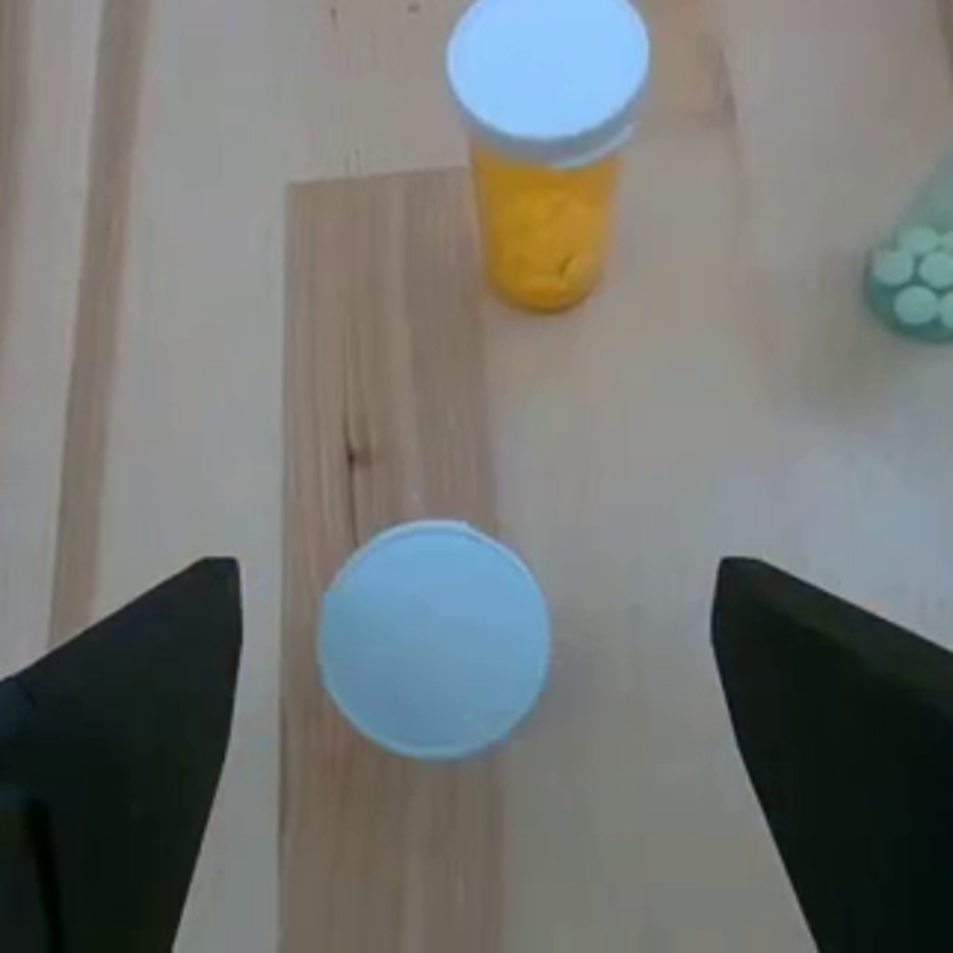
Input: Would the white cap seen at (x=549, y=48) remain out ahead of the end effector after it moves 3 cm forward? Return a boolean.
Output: true
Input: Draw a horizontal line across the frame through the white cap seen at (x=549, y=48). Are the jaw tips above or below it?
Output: below
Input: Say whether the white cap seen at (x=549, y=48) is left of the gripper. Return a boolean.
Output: false
